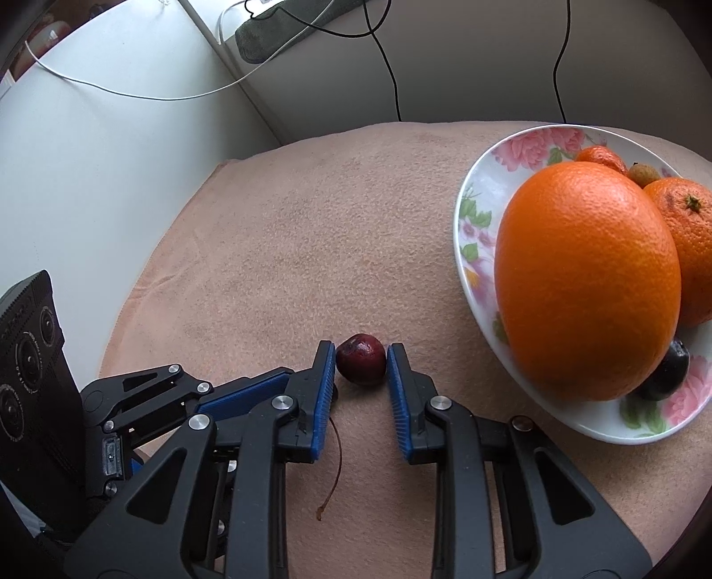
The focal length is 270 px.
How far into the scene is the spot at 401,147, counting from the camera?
21.2 centimetres

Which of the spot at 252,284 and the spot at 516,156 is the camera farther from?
The spot at 252,284

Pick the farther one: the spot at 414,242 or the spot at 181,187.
The spot at 181,187

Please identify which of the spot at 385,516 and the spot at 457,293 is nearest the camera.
The spot at 385,516

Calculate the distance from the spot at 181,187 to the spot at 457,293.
39.6 centimetres

